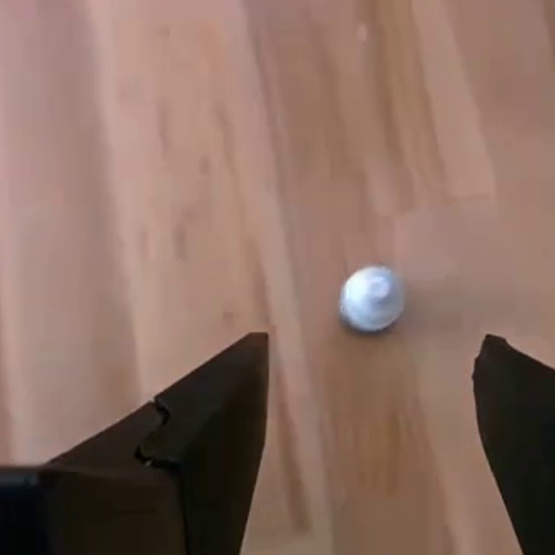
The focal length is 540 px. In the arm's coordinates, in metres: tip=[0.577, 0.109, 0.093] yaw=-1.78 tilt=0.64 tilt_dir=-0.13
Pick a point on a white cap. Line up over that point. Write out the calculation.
White cap: at (371, 296)
Spot straight below the gripper: (376, 388)
Gap right in the image ≈ -0.002 m
Gap up in the image ≈ 0.019 m
Image right, in the arm's axes = (cos(yaw), sin(yaw)) = (cos(-1.78), sin(-1.78)) = (-0.208, -0.978)
Image up, in the arm's axes = (-sin(yaw), cos(yaw)) = (0.978, -0.208)
Move = gap right × image right + gap up × image up = -0.002 × (-0.208, -0.978) + 0.019 × (0.978, -0.208) = (0.019, -0.002) m
Target = tip + move = (0.577, 0.109) + (0.019, -0.002) = (0.596, 0.107) m
Length of the move = √(0.019² + (-0.002)²) = 0.019 m
Lined up before the move (within 0.02 m)? 0.019 < 0.02, so yes
